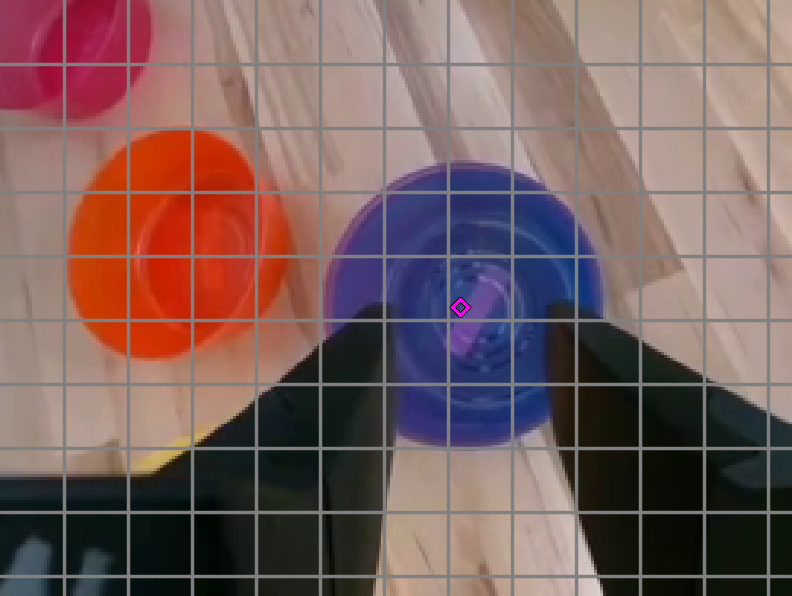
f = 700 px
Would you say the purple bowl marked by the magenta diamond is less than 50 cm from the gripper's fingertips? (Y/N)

Y

